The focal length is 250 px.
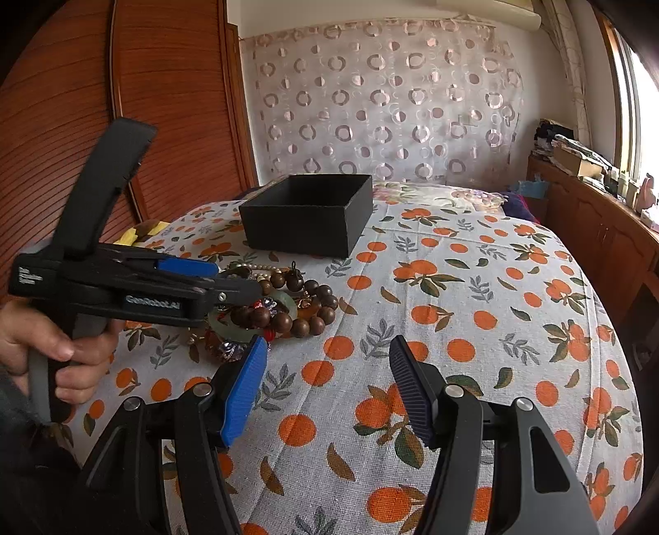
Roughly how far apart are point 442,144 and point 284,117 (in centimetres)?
136.3

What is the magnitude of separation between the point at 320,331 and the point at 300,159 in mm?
2247

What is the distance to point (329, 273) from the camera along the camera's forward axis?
245mm

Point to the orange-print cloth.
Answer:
(453, 288)

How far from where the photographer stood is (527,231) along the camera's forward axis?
0.918ft

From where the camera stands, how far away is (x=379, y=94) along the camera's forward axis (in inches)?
62.72

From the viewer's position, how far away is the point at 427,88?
1439mm

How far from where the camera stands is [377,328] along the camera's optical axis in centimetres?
18.2

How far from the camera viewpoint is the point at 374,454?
10.9 cm

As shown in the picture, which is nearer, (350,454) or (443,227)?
(350,454)

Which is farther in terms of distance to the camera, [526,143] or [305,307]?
[526,143]

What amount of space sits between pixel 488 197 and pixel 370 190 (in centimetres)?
117.3

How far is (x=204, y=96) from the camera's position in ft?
2.958

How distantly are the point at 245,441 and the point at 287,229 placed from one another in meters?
0.204

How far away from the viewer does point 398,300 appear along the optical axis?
20.4 cm

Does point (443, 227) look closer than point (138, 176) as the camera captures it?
Yes

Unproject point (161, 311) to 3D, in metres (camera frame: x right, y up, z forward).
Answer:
(-0.081, -0.017, 0.104)

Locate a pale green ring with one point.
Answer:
(288, 302)

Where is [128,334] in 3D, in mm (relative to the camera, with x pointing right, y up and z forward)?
(-201, -58, 193)
